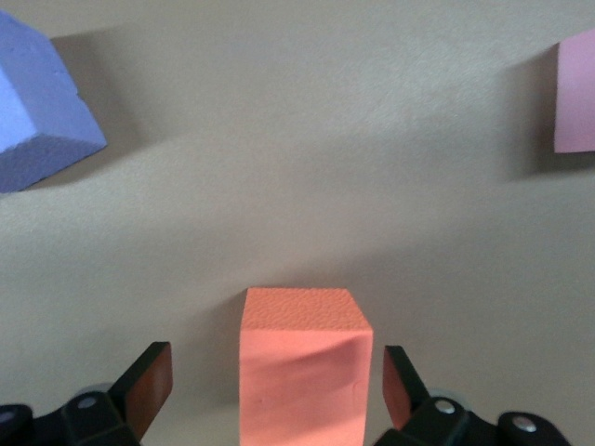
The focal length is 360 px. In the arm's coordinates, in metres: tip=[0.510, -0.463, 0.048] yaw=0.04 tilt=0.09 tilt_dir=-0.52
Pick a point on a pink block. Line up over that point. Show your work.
Pink block: pixel (575, 106)
Going straight down, the gripper lands at: (277, 363)
Error right in the picture ~ 0.173 m
Error up in the picture ~ 0.120 m
Picture right, in the arm's axes = (cos(yaw), sin(yaw)) = (cos(0.04), sin(0.04)) = (0.999, 0.040)
Picture up, in the arm's axes = (-sin(yaw), cos(yaw)) = (-0.040, 0.999)
Move = error right * picture right + error up * picture up = 0.173 * (0.999, 0.040) + 0.120 * (-0.040, 0.999) = (0.168, 0.127) m
Target = tip + move = (0.510, -0.463) + (0.168, 0.127) = (0.678, -0.336) m
Length of the move = sqrt(0.168**2 + 0.127**2) = 0.211 m
Lined up before the move (within 0.02 m)? 0.211 >= 0.02, so no
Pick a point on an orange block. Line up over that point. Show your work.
Orange block: pixel (304, 338)
Going straight down, the gripper lands at: (277, 363)
Error right in the picture ~ 0.013 m
Error up in the picture ~ 0.015 m
Picture right, in the arm's axes = (cos(yaw), sin(yaw)) = (cos(0.04), sin(0.04)) = (0.999, 0.040)
Picture up, in the arm's axes = (-sin(yaw), cos(yaw)) = (-0.040, 0.999)
Move = error right * picture right + error up * picture up = 0.013 * (0.999, 0.040) + 0.015 * (-0.040, 0.999) = (0.012, 0.016) m
Target = tip + move = (0.510, -0.463) + (0.012, 0.016) = (0.522, -0.447) m
Length of the move = sqrt(0.012**2 + 0.016**2) = 0.02000 m
Lined up before the move (within 0.02 m)? 0.02000 >= 0.02, so no
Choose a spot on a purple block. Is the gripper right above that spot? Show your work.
Purple block: pixel (50, 130)
Going straight down, the gripper lands at: (277, 363)
Error right in the picture ~ -0.089 m
Error up in the picture ~ 0.105 m
Picture right, in the arm's axes = (cos(yaw), sin(yaw)) = (cos(0.04), sin(0.04)) = (0.999, 0.040)
Picture up, in the arm's axes = (-sin(yaw), cos(yaw)) = (-0.040, 0.999)
Move = error right * picture right + error up * picture up = -0.089 * (0.999, 0.040) + 0.105 * (-0.040, 0.999) = (-0.093, 0.101) m
Target = tip + move = (0.510, -0.463) + (-0.093, 0.101) = (0.417, -0.362) m
Length of the move = sqrt((-0.093)**2 + 0.101**2) = 0.137 m
Lined up (within 0.02 m)? 0.137 >= 0.02, so no
